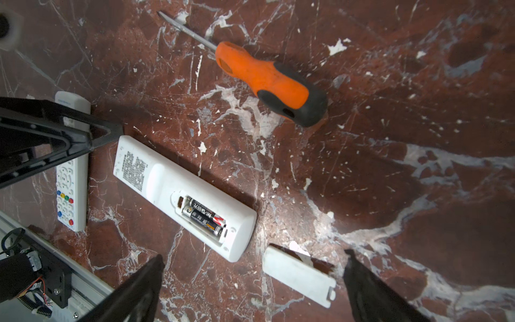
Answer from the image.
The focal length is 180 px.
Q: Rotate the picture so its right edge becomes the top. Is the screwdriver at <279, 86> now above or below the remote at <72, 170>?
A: Above.
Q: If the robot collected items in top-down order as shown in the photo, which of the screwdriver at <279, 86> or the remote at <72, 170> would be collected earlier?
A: The screwdriver.
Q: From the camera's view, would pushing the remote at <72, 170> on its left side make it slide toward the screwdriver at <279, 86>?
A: Yes.
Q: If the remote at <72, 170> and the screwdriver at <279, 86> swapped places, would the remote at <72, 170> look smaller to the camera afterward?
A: No.
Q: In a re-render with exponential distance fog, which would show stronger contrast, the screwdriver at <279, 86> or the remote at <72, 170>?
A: The screwdriver.
